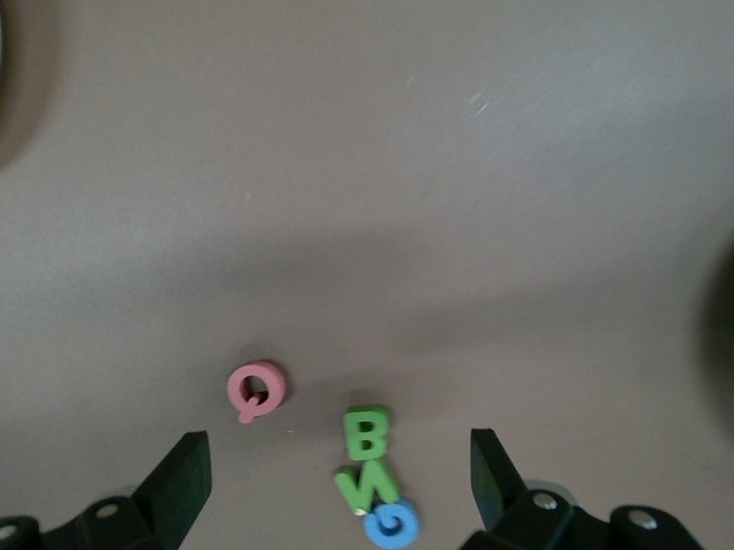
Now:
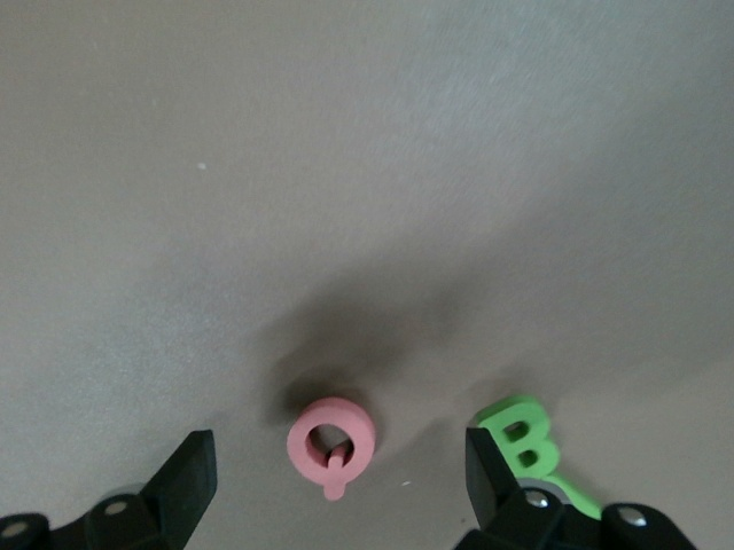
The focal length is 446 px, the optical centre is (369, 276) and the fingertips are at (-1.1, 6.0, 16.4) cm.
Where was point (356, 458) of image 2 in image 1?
[266, 403]
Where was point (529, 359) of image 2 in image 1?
[391, 388]
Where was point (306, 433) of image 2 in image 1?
[243, 377]
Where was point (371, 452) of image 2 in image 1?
[277, 403]
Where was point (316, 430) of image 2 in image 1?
[249, 378]
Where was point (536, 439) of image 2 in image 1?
[375, 435]
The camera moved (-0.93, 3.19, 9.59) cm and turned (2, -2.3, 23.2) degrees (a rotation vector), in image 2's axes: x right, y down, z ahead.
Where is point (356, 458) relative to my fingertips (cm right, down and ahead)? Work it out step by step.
Same point in image 1: (266, 403)
Lens distortion: small
Without the rotation = (266, 403) rotated by (-2, 2.3, -23.2) degrees = (345, 446)
Parallax in y = 446 - 458 = -12 px
Pixels from centre = 446 - 276 = 170 px
Depth = (focal length * move down - pixels from centre * move ahead) / parallax = (446 * 3.19 - 170 * 9.59) / (-12) = (1422.74 - 1630.3) / (-12) = -207.56 / (-12) = 17.3 cm
Right of the camera = (x - centre x) * depth / focal length = (356 - 369) * 17.3 / 446 = -0.5 cm
Down from the camera = (y - centre y) * depth / focal length = (458 - 276) * 17.3 / 446 = 7.1 cm
From the fingertips = (right, down, depth) - fingertips = (-0.5, 7.1, 17.3) - (-1.1, 6.0, 16.4) = (0.6, 1.1, 0.9) cm
Would closing now pinch that exact spot? maybe
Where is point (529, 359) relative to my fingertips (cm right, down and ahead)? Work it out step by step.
Same point in image 1: (391, 388)
Lens distortion: small
Without the rotation = (391, 388) rotated by (-2, 2.3, -23.2) degrees = (455, 383)
Parallax in x = 455 - 529 = -74 px
Pixels from centre = 455 - 369 = 86 px
Depth = (focal length * move right - pixels from centre * move ahead) / parallax = (446 * (-0.93) - 86 * 9.59) / (-74) = (-414.78 - 824.74) / (-74) = -1239.52 / (-74) = 16.8 cm
Right of the camera = (x - centre x) * depth / focal length = (529 - 369) * 16.8 / 446 = 6.0 cm
Down from the camera = (y - centre y) * depth / focal length = (359 - 276) * 16.8 / 446 = 3.1 cm
From the fingertips = (right, down, depth) - fingertips = (6.0, 3.1, 16.8) - (-1.1, 6.0, 16.4) = (7.1, -2.9, 0.4) cm
Would closing now pinch that exact spot? no
